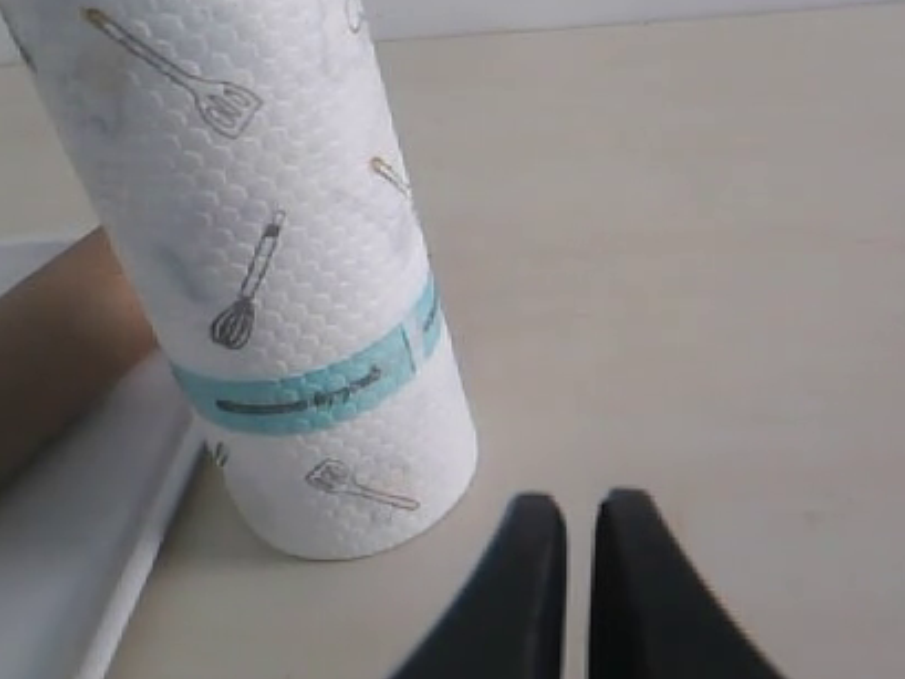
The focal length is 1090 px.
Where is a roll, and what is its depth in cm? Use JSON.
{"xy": [237, 160], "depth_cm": 25.8}
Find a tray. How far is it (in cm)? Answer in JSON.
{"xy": [16, 611], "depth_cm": 34.0}
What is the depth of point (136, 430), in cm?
40.3
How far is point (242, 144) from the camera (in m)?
0.257
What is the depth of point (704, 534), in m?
0.339
